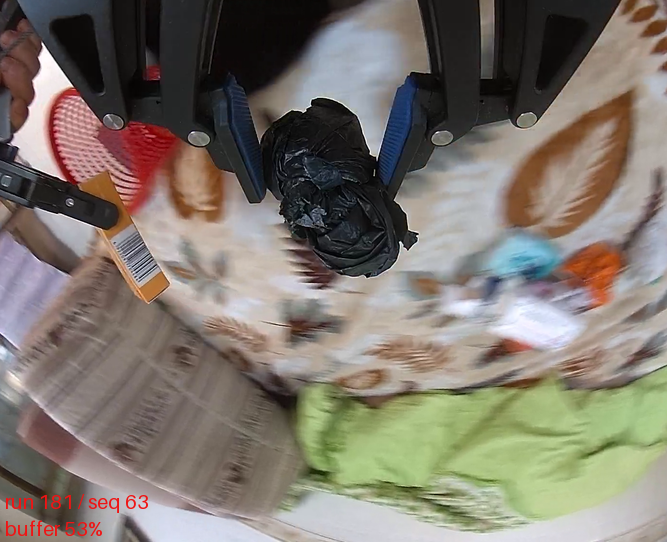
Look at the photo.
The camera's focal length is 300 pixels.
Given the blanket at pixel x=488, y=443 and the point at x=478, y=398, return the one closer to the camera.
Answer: The blanket at pixel x=488, y=443
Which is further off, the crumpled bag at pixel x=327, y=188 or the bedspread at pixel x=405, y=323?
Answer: The bedspread
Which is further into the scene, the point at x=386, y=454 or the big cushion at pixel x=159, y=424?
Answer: The point at x=386, y=454
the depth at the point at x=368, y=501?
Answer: Approximately 680 mm
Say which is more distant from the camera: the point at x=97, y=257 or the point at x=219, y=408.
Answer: The point at x=219, y=408
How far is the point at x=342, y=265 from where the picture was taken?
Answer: Approximately 106 mm
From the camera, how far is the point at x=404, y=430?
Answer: Approximately 612 mm
